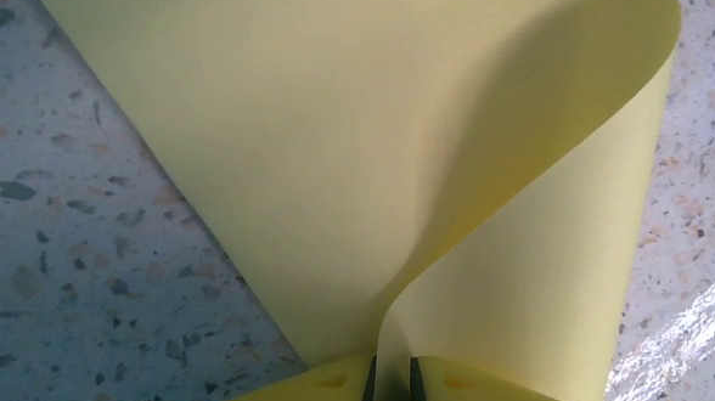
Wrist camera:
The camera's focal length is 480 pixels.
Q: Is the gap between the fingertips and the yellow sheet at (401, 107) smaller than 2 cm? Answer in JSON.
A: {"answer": false}
